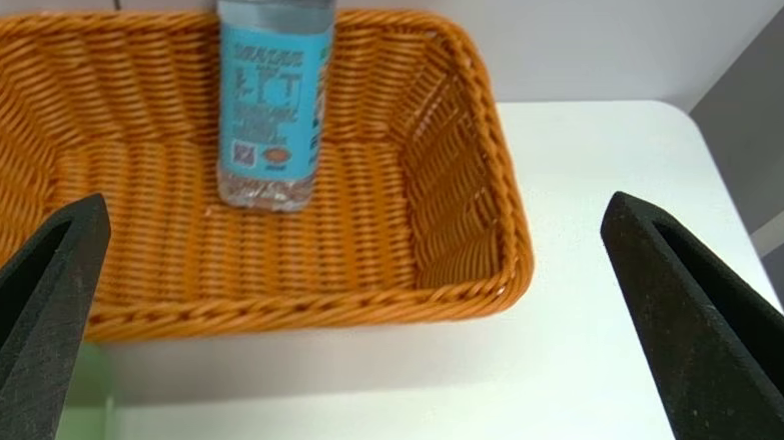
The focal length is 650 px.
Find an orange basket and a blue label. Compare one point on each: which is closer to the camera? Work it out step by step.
Orange basket: at (76, 94), depth ~ 39.7 cm
Blue label: at (272, 61), depth ~ 31.7 cm
Comparison: 31.7 < 39.7
Closer to the camera: blue label
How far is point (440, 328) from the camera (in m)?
0.380
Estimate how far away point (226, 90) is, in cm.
33.4
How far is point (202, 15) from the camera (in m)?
0.375
